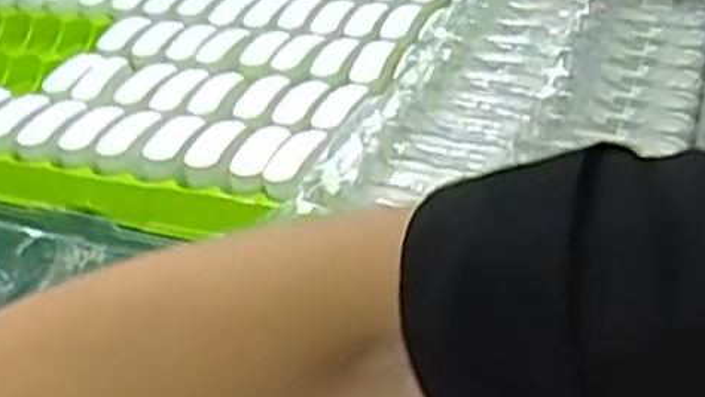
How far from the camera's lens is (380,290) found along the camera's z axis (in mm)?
252

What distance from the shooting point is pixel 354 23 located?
2.592ft

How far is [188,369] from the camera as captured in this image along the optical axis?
0.865 feet

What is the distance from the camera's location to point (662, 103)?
55.5 cm

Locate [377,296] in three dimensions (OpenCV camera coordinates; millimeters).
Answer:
(6, 25, 253)

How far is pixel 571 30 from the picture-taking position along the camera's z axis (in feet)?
2.04

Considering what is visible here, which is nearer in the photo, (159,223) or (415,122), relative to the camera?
(415,122)

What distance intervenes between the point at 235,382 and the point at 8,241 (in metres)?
0.37

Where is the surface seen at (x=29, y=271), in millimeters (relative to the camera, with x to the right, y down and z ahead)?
(-186, 42, 564)

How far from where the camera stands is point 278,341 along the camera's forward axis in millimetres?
259

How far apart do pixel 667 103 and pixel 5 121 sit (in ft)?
1.48

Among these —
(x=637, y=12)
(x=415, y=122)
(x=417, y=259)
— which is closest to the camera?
(x=417, y=259)

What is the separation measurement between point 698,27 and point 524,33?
11.0 centimetres

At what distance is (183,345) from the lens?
261 mm

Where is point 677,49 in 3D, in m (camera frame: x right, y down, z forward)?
(0.202, -0.092, 0.623)

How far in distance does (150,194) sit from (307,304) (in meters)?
0.39

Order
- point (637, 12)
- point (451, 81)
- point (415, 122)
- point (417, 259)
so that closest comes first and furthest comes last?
1. point (417, 259)
2. point (415, 122)
3. point (451, 81)
4. point (637, 12)

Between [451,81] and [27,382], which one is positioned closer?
[27,382]

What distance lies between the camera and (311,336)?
0.26 m

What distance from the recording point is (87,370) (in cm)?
26.5

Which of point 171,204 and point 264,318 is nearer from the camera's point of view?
point 264,318

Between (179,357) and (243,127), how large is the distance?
0.41 meters
